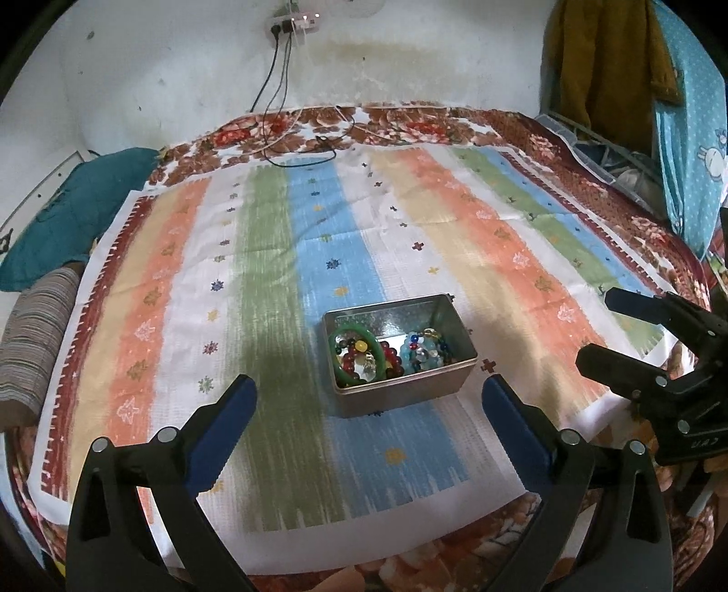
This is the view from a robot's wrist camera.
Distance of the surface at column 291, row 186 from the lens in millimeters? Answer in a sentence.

Relative to the camera, the surface at column 291, row 186 sits at a depth of 595 millimetres.

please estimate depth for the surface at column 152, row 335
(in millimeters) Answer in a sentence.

The depth of the surface at column 152, row 335 is 324 millimetres.

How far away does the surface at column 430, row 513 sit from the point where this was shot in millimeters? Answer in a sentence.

The z-distance from the camera to the surface at column 430, row 513 is 197 millimetres.

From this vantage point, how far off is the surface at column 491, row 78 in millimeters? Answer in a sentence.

Looking through the camera, the surface at column 491, row 78 is about 856 millimetres away.

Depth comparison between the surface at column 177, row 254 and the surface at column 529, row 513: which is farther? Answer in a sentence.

Of the surface at column 177, row 254 and the surface at column 529, row 513, the one sitting further away is the surface at column 177, row 254.

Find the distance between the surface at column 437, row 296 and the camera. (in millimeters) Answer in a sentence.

From the lens, the surface at column 437, row 296 is about 309 millimetres away.

